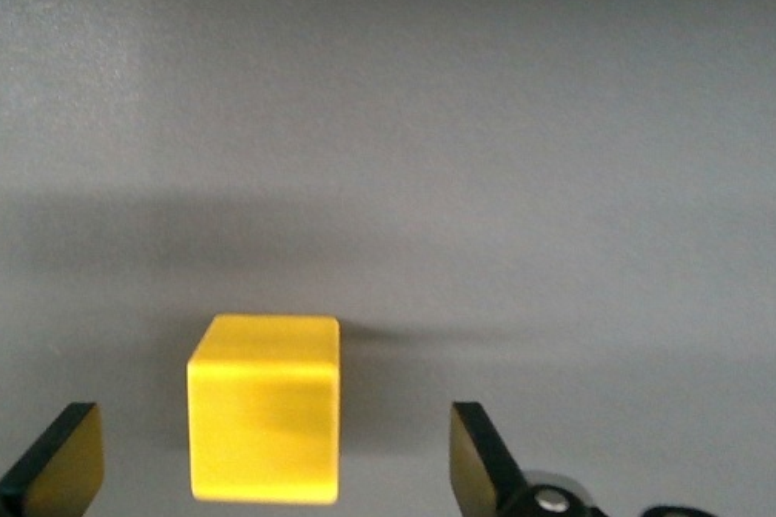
Input: How much is the width of the block (millimetres)?
Output: My estimate is 47 mm.
Input: Depth to the block, please. [millimetres]
Output: It's roughly 187 mm from the lens.
